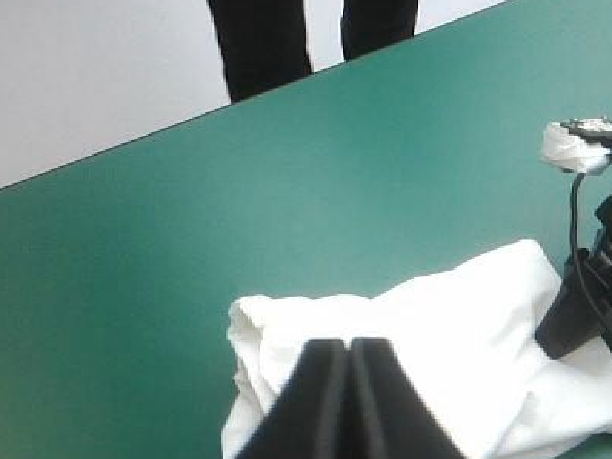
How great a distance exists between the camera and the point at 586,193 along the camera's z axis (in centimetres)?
59.0

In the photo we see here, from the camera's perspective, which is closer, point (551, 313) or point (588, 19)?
point (551, 313)

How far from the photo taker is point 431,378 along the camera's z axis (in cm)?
52.6

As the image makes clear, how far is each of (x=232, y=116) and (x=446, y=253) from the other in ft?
0.798

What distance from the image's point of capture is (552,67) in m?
0.666

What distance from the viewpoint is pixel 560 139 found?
0.453 metres

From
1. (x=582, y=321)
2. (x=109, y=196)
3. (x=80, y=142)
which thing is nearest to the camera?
(x=582, y=321)

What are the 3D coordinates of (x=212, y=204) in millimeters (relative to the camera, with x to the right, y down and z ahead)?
(-78, -22, 646)

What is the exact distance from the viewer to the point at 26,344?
1.980ft

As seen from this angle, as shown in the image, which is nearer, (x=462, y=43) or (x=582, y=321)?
(x=582, y=321)

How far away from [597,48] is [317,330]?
0.369 meters

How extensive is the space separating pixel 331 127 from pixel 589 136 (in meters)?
0.273

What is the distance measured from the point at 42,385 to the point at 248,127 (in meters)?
0.272

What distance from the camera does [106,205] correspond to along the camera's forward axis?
0.666 meters

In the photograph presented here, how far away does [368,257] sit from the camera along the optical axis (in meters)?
0.592

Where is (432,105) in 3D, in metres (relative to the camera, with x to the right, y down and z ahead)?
(0.113, -0.110, 0.666)

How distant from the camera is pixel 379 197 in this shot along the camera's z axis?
2.038 ft

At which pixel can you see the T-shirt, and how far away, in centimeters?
(475, 353), 53.1 centimeters
